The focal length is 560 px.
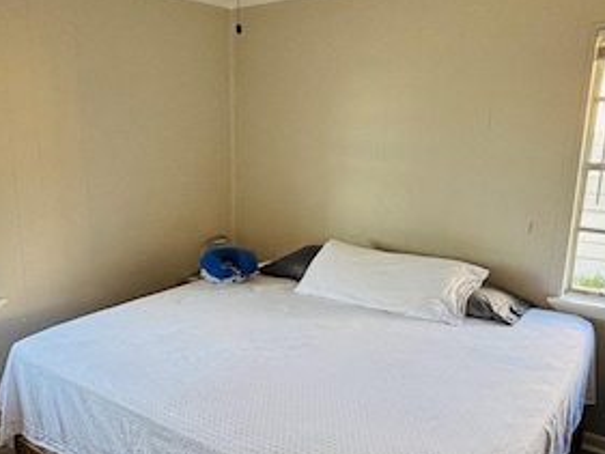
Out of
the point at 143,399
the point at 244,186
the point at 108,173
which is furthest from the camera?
the point at 244,186

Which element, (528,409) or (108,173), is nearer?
(528,409)

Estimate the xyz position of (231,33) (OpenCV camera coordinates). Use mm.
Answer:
(-502, -1292, 3825)

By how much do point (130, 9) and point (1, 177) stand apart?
121 cm

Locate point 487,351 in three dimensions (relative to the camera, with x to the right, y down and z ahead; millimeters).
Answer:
(763, 534, 2356)

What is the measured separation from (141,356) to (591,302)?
2.17m

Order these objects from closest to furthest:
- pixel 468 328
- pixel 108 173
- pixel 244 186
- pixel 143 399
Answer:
pixel 143 399
pixel 468 328
pixel 108 173
pixel 244 186

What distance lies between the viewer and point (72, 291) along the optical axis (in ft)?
9.94

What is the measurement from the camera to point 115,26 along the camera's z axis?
3.09 m

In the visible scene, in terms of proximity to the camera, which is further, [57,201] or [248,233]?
[248,233]

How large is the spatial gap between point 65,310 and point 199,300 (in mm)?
770

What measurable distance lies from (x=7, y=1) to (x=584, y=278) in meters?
3.13

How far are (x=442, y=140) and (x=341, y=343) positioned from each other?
1333 mm

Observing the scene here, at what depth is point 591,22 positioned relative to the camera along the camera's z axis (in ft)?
8.79

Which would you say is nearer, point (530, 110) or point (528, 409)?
point (528, 409)

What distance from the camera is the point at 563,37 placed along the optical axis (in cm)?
274

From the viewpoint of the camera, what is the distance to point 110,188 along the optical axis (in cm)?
317

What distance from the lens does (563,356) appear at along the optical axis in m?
2.33

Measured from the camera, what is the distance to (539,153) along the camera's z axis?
2848 millimetres

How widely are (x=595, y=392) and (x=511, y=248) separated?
81 cm

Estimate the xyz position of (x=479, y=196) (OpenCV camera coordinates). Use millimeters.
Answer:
(922, -145, 3045)

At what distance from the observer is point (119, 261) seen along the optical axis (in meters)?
3.27

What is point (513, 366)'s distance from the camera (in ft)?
7.25
